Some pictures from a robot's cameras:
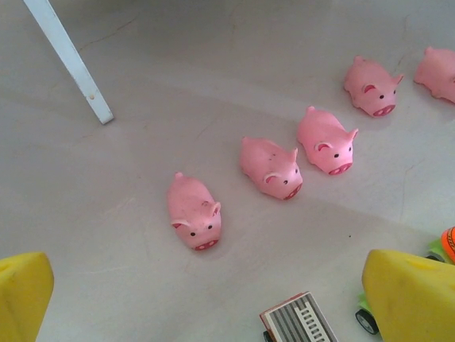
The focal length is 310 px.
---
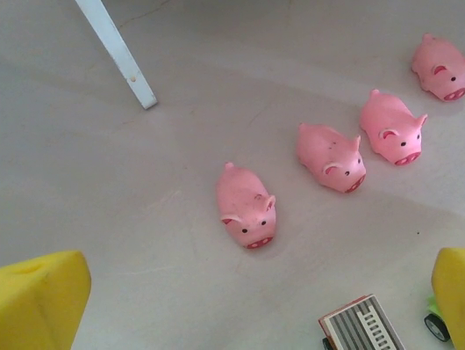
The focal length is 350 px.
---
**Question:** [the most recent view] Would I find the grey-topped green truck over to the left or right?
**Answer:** right

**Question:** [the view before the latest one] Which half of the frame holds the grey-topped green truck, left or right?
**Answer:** right

